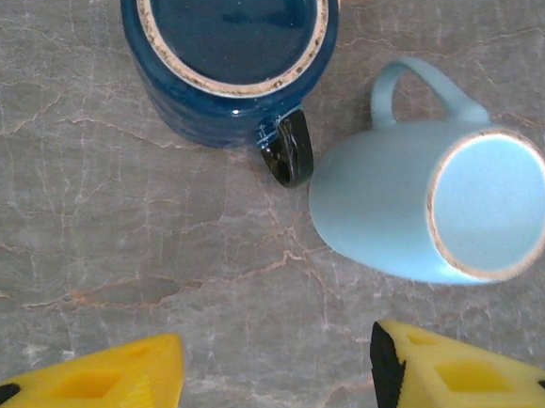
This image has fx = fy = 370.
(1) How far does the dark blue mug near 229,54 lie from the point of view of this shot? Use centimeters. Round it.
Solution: About 13 centimeters
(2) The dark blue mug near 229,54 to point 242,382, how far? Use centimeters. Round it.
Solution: About 19 centimeters
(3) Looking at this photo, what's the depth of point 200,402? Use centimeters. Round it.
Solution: About 22 centimeters
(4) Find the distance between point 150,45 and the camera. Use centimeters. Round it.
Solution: About 13 centimeters
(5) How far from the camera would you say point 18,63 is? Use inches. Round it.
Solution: About 8 inches
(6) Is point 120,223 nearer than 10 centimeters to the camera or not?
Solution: Nope
